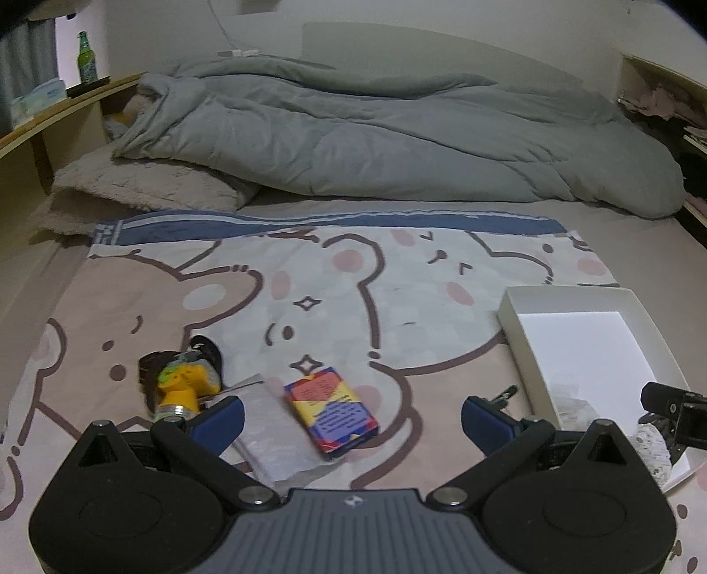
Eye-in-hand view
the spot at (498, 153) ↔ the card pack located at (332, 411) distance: 70 cm
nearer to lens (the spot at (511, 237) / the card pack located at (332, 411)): the card pack located at (332, 411)
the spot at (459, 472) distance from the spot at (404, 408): 9 cm
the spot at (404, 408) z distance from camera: 34 cm
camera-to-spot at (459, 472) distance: 29 cm
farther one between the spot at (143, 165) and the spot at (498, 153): the spot at (498, 153)
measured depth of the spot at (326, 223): 57 cm
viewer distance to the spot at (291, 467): 27 cm
